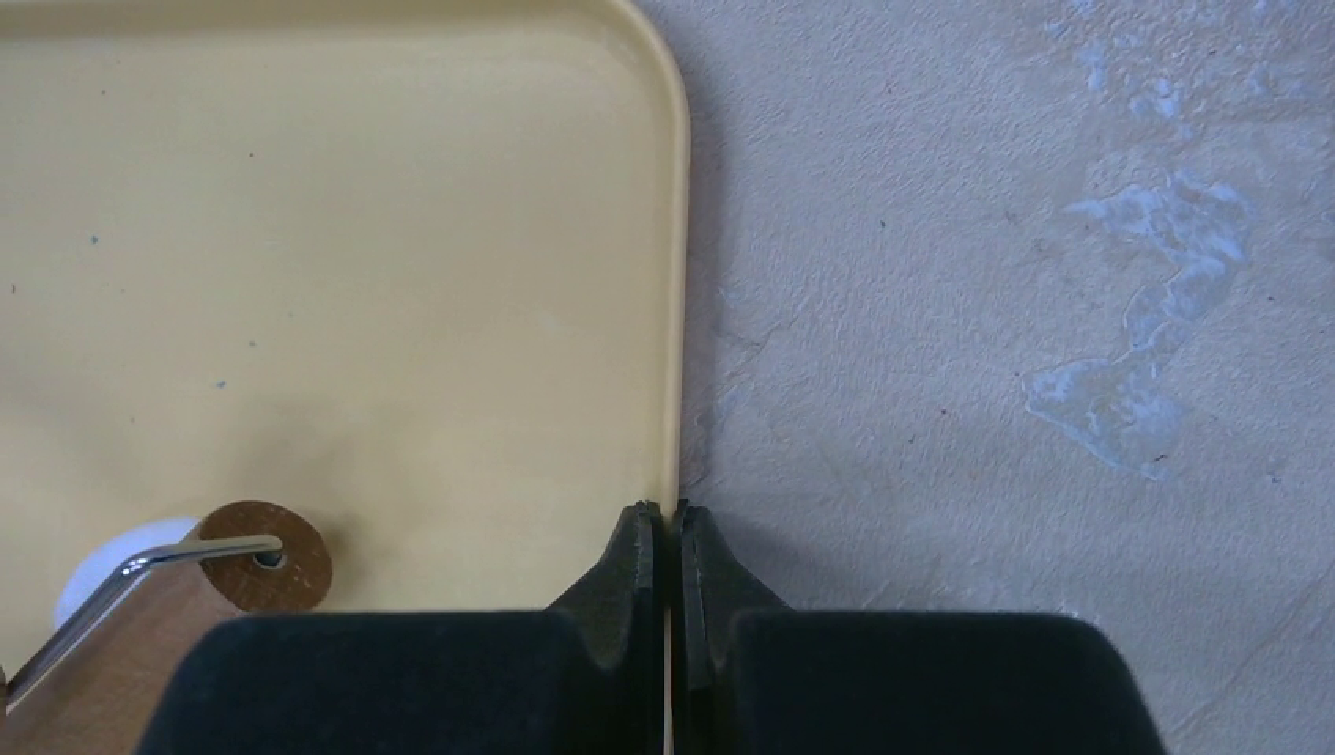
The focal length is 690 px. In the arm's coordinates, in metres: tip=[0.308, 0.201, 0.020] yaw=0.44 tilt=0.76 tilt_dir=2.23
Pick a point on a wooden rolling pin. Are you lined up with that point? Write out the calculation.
Wooden rolling pin: at (81, 714)
Going straight down, the gripper lands at: (676, 501)
Error right in the picture ≈ -0.103 m
Error up in the picture ≈ -0.033 m
Picture right, in the arm's axes = (cos(yaw), sin(yaw)) = (cos(0.44), sin(0.44)) = (0.905, 0.426)
Picture up, in the arm's axes = (-sin(yaw), cos(yaw)) = (-0.426, 0.905)
Move = error right × picture right + error up × picture up = -0.103 × (0.905, 0.426) + (-0.033) × (-0.426, 0.905) = (-0.079, -0.074) m
New position = tip + move = (0.308, 0.201) + (-0.079, -0.074) = (0.229, 0.127) m
Distance to move = √((-0.079)² + (-0.074)²) = 0.108 m
Lined up (within 0.02 m)? 0.108 ≥ 0.02, so no
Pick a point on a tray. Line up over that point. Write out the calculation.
Tray: at (345, 192)
Going straight down, the gripper lands at: (676, 501)
Error right in the picture ≈ -0.077 m
Error up in the picture ≈ 0.071 m
Picture right, in the arm's axes = (cos(yaw), sin(yaw)) = (cos(0.44), sin(0.44)) = (0.905, 0.426)
Picture up, in the arm's axes = (-sin(yaw), cos(yaw)) = (-0.426, 0.905)
Move = error right × picture right + error up × picture up = -0.077 × (0.905, 0.426) + 0.071 × (-0.426, 0.905) = (-0.100, 0.031) m
New position = tip + move = (0.308, 0.201) + (-0.100, 0.031) = (0.208, 0.232) m
Distance to move = √((-0.100)² + 0.031²) = 0.105 m
Lined up before the move (within 0.02 m)? 0.105 ≥ 0.02, so no
